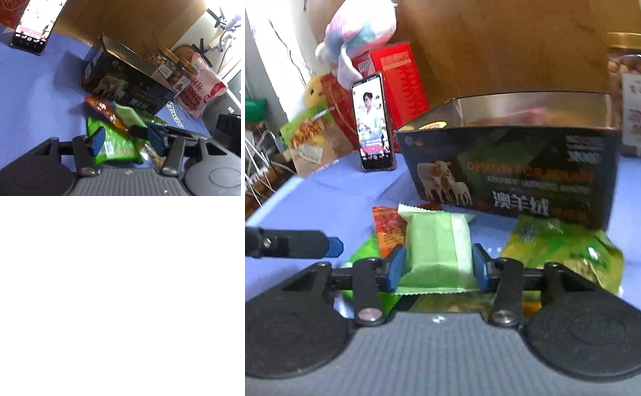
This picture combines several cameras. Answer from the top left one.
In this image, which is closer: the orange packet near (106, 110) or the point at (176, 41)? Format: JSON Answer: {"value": "orange packet near (106, 110)"}
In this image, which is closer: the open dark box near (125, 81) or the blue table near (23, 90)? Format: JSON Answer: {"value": "blue table"}
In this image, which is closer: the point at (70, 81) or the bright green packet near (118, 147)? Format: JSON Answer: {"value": "bright green packet near (118, 147)"}
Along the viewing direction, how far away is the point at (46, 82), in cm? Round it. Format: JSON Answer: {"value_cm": 19}
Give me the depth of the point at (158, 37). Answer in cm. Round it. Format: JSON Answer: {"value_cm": 45}
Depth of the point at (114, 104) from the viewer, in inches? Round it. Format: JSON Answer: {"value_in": 11}
